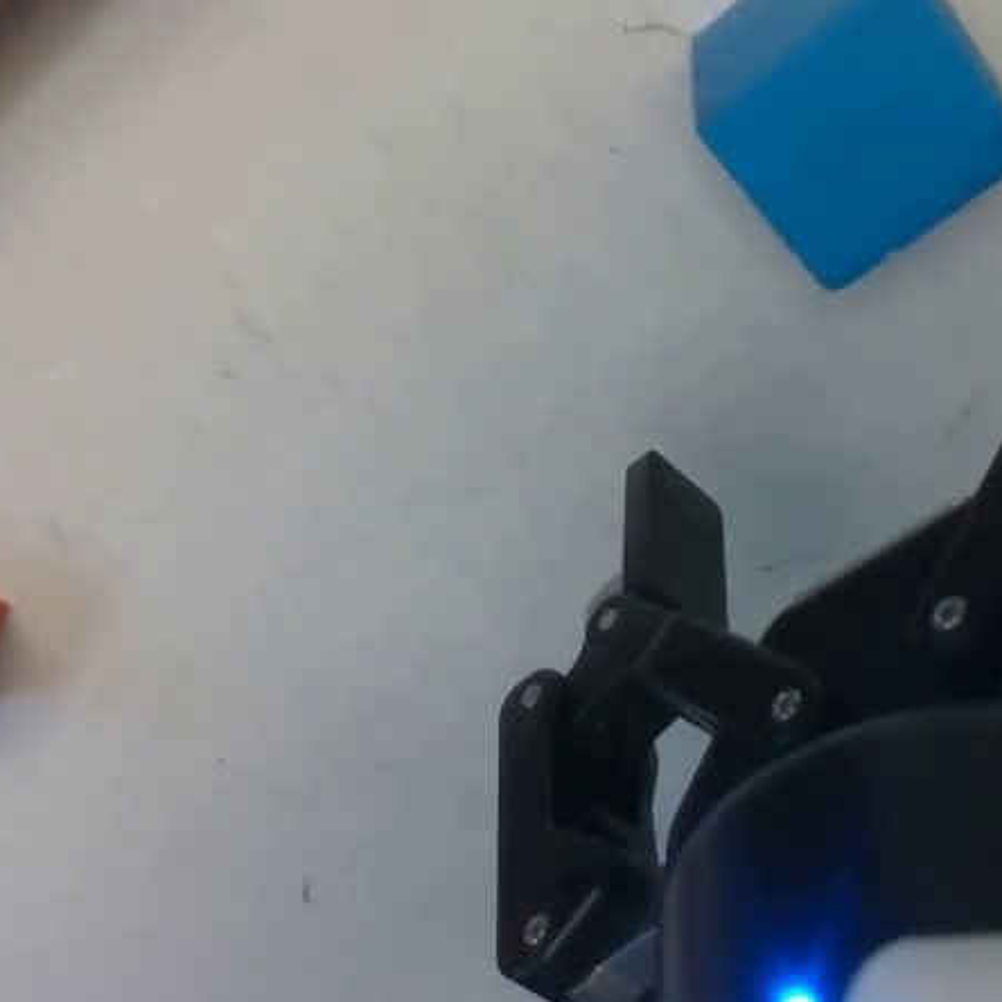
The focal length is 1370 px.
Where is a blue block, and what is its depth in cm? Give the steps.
Location: (854, 109)
Opposite edges: (739, 181), (959, 23)
Span in the image = √((959 - 739)² + (181 - 23)²) = 271 px
Actual span ≈ 5.1 cm
Distance = focal length · actual span / span in the image = 1370 · 5.1 / 271 = 25.8 cm
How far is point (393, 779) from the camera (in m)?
0.469
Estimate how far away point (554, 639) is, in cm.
42.6
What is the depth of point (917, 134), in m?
0.271
